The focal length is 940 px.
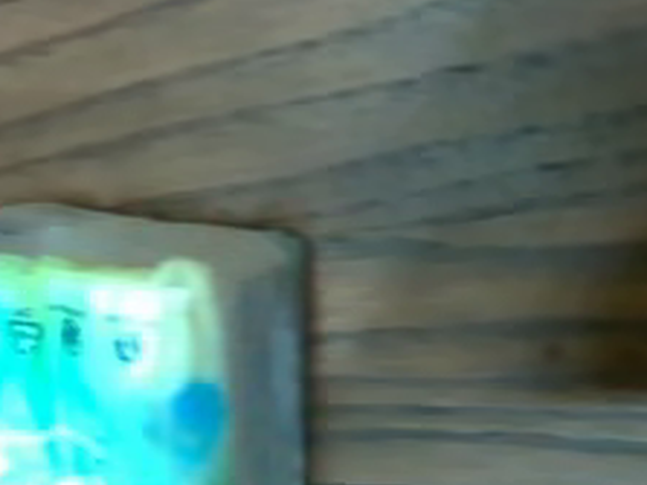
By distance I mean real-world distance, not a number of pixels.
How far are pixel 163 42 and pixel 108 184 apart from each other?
21 millimetres

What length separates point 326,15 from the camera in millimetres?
120

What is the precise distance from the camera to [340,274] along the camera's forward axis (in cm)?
12.6

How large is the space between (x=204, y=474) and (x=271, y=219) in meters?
0.04

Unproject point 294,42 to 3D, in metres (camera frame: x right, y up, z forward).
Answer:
(-0.004, 0.025, 0.122)

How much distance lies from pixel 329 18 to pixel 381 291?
0.04m

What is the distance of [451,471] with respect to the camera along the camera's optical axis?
4.97 inches

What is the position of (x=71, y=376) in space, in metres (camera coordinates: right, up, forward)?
(-0.030, -0.016, 0.110)

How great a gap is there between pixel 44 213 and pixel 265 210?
0.103ft

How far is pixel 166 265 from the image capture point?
10.9 centimetres

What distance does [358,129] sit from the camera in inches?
4.78

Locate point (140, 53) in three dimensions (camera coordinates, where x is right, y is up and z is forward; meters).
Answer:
(-0.024, 0.025, 0.129)

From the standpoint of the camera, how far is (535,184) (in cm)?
11.6

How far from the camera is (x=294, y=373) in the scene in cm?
12.7

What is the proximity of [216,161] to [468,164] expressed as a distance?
0.03 metres

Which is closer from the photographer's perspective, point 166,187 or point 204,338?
point 204,338

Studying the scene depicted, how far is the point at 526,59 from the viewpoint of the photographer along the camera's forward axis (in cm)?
11.4

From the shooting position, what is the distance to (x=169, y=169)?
0.13 metres

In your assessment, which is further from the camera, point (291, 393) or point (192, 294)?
point (291, 393)
